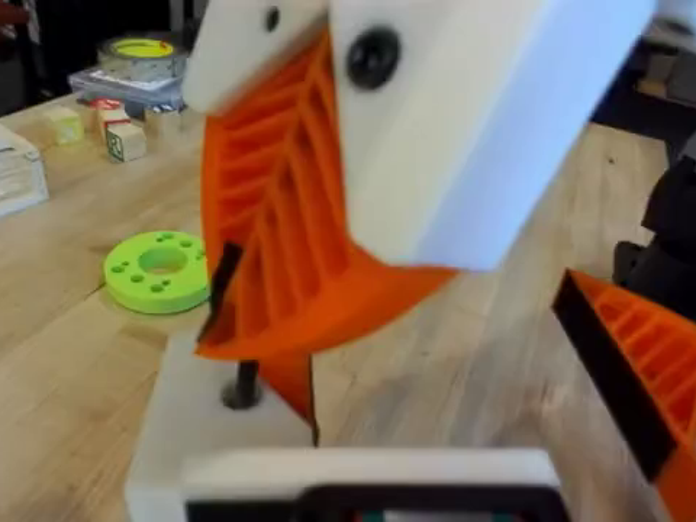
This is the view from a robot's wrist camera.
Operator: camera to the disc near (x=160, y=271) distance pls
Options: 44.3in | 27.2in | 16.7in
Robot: 16.7in
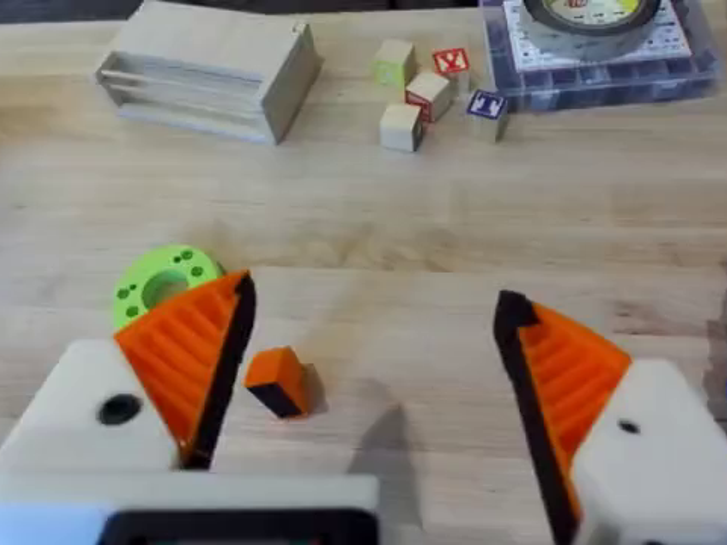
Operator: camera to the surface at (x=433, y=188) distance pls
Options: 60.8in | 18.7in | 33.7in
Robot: 18.7in
